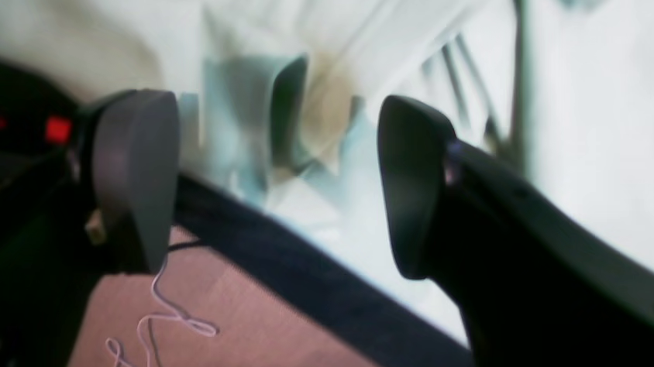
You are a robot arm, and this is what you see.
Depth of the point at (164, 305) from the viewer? 117.4 cm
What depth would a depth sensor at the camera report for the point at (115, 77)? 16.9 cm
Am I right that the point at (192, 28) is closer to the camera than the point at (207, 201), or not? yes
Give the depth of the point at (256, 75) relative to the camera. 16.2 cm
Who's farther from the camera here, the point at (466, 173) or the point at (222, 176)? the point at (222, 176)
